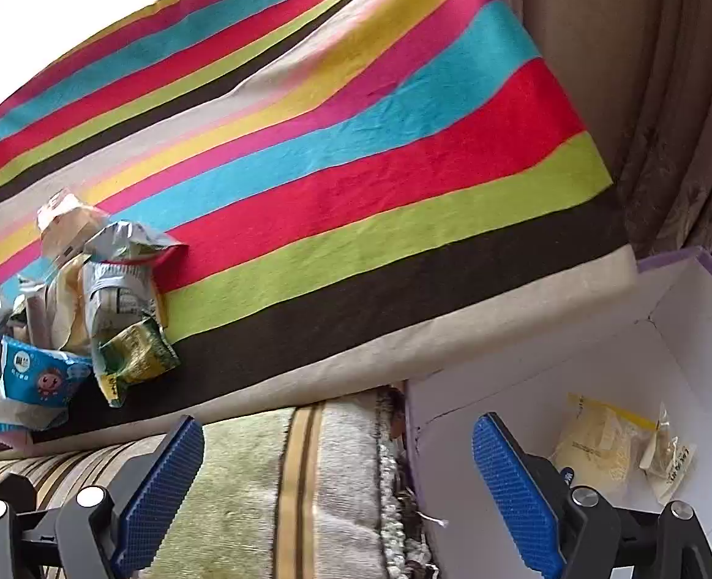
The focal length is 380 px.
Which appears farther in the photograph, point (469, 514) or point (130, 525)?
point (469, 514)

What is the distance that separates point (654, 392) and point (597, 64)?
597 mm

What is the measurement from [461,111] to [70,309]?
334 mm

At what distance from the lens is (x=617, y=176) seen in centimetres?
74.5

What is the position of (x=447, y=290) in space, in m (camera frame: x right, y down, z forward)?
(0.051, 0.000, 0.207)

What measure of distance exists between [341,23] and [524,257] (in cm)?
31.6

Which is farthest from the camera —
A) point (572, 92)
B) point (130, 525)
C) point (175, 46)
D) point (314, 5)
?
point (572, 92)

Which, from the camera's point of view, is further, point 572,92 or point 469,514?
point 572,92

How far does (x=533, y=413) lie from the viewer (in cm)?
28.3

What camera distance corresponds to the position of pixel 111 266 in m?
0.22

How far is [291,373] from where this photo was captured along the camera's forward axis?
0.626 ft

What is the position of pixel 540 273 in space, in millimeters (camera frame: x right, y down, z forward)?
(109, -11, 203)

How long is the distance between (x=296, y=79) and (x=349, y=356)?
323mm

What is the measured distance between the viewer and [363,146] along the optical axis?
0.30m

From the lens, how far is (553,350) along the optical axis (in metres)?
0.28

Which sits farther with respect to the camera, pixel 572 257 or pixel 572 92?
pixel 572 92

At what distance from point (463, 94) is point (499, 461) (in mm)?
284

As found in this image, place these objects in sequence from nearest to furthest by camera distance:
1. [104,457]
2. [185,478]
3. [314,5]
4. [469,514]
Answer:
[185,478] < [104,457] < [469,514] < [314,5]

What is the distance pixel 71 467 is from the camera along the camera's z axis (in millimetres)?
152

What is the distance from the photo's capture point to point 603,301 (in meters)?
0.19

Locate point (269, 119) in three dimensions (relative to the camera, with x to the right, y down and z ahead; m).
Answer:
(-0.087, -0.179, 0.358)

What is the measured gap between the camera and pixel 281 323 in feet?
0.69

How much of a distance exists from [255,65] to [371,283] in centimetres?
37.5
